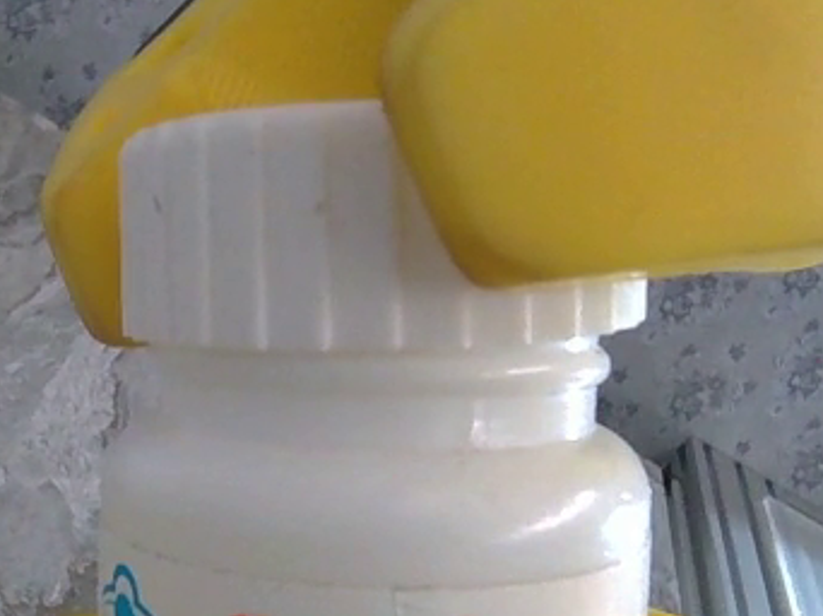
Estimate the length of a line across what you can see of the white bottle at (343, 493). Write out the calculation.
True size ≈ 4.0 cm
Endpoints: (104, 493), (648, 493)
Size in the image = 648 - 104 = 544 px
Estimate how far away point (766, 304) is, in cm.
68.5
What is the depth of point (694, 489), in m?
0.698
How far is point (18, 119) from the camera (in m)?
0.628
